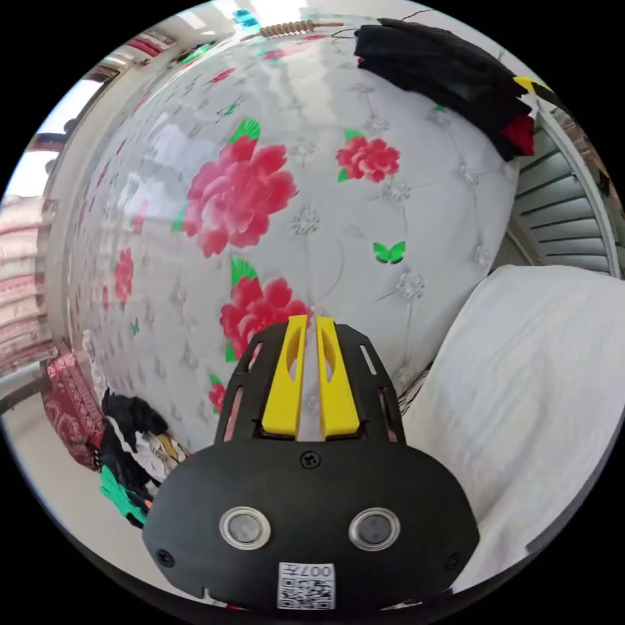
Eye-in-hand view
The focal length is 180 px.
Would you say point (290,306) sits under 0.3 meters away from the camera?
Yep.

